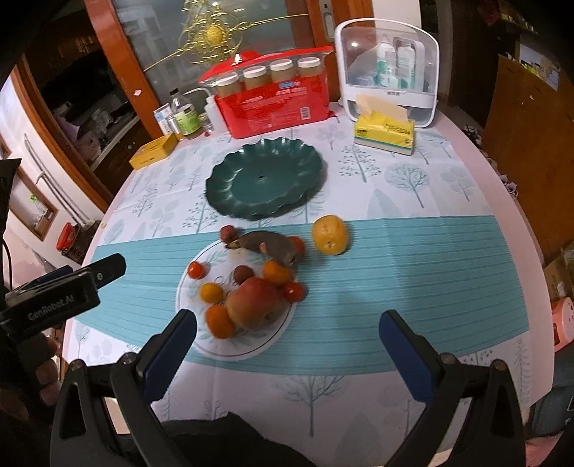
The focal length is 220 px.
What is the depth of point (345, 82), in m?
0.41
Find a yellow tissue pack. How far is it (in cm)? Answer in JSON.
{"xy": [377, 130], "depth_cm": 39.3}
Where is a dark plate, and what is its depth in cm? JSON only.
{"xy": [266, 175], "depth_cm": 43.1}
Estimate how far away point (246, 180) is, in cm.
43.5
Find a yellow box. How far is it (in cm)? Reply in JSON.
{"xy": [160, 148], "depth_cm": 58.9}
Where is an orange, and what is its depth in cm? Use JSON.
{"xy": [329, 234], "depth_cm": 28.4}
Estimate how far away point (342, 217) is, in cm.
34.9
